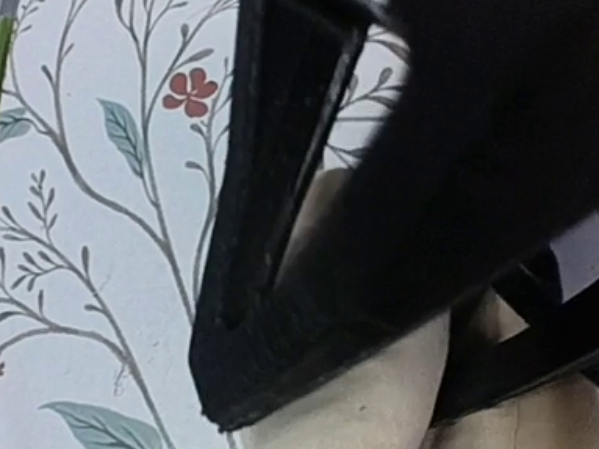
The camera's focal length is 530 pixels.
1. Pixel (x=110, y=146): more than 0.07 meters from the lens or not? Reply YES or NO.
YES
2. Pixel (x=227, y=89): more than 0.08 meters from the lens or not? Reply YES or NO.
YES
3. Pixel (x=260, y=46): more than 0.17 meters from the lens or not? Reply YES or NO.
NO
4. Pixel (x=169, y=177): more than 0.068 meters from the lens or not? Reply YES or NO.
YES
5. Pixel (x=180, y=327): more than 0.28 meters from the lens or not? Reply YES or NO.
NO
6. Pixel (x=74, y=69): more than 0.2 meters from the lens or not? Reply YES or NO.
NO
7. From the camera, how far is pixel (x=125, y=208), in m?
0.135 meters
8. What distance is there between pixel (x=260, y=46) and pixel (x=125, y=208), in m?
0.081 meters
